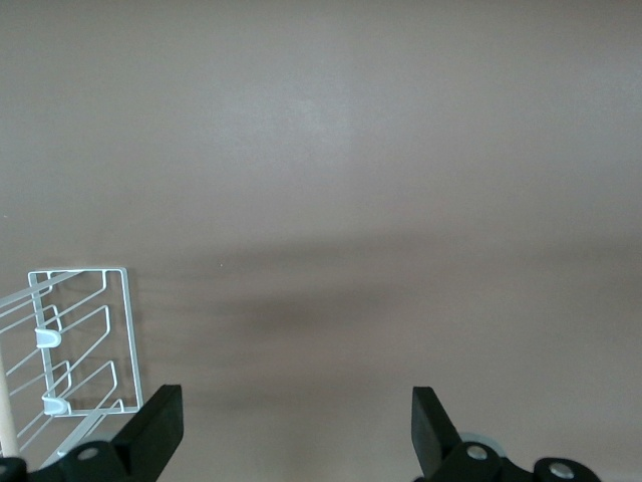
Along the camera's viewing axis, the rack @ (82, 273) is 22.0 in out.
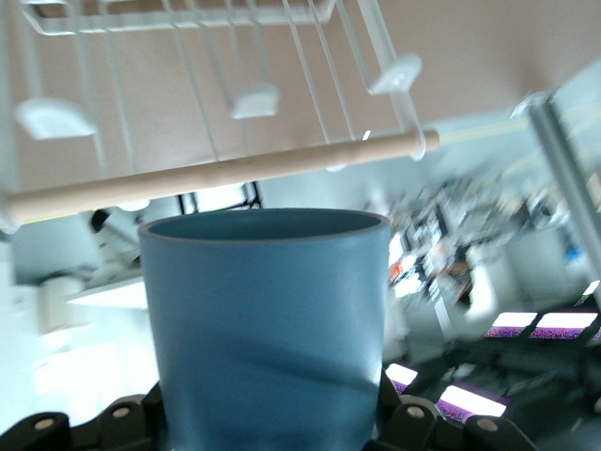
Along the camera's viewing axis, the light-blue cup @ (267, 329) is 3.3 in out.
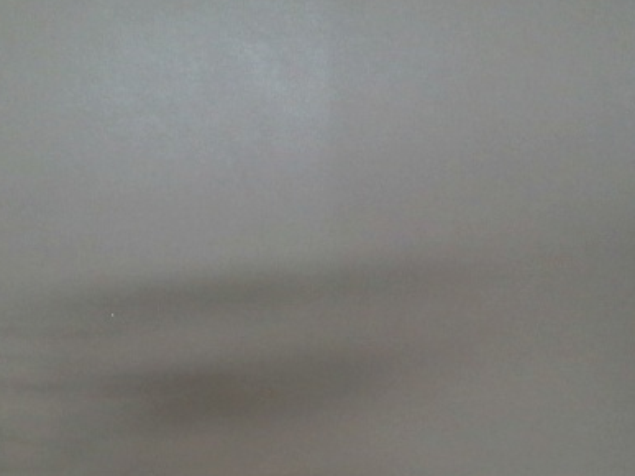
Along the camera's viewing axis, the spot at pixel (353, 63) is 21.2 in out.
